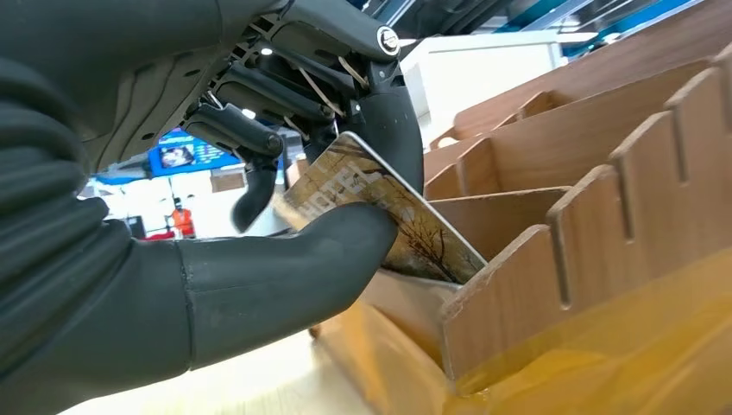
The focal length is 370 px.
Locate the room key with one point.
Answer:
(388, 220)

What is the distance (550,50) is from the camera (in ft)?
1.412

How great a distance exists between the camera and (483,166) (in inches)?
7.24
